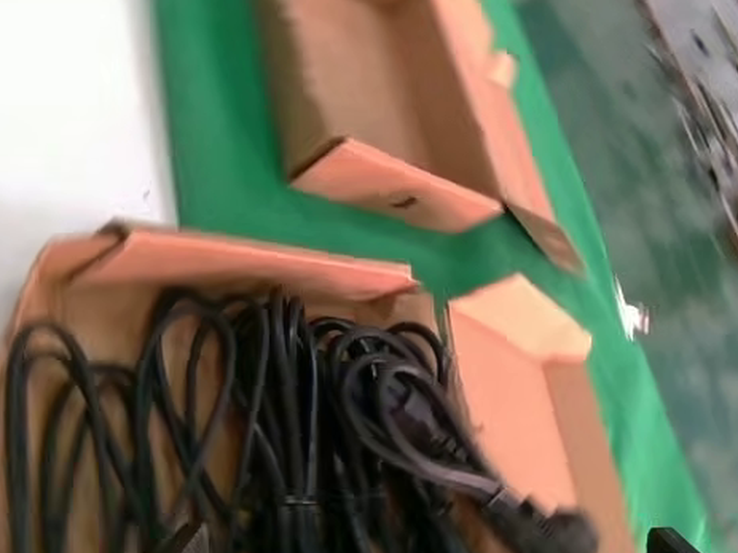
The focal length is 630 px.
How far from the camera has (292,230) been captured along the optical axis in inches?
14.86

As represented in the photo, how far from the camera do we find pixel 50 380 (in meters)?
0.243

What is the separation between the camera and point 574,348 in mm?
513

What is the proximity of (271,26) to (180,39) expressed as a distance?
2.35 inches

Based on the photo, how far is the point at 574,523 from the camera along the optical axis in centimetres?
35.0

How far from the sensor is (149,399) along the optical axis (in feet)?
0.868

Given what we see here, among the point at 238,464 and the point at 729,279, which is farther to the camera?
the point at 729,279

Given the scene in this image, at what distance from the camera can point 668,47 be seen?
4975 mm

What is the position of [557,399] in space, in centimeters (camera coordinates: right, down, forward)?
(15.7, 10.2, 51.0)

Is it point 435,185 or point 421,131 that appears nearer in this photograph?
point 435,185

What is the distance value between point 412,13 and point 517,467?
1.324 feet

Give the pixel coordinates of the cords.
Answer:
[311, 493]

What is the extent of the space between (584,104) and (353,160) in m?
3.653

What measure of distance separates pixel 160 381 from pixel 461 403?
0.176 meters

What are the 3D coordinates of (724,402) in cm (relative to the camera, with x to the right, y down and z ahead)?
(177.3, 62.9, 298.4)

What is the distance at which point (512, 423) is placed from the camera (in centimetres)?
43.1

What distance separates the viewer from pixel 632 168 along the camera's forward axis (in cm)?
371.5

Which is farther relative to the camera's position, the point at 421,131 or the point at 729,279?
the point at 729,279
